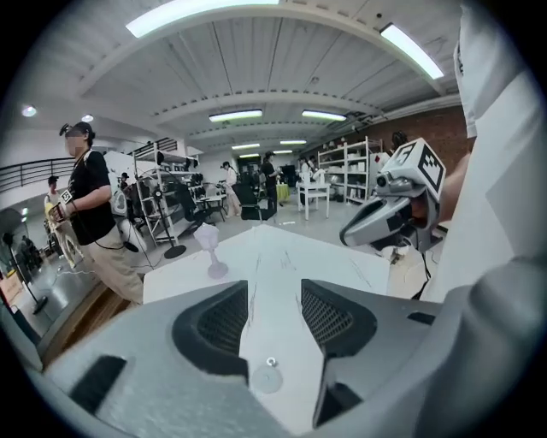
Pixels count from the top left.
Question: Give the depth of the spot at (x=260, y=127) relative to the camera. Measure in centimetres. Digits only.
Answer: 399.0

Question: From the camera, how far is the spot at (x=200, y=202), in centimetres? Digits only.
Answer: 290.3

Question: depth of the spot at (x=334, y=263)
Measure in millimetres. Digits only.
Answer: 421

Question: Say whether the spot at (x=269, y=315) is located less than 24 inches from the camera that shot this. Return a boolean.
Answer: true

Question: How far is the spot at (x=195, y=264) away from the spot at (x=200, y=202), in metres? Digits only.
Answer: 2.875

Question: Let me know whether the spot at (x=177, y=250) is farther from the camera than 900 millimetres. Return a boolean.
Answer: true

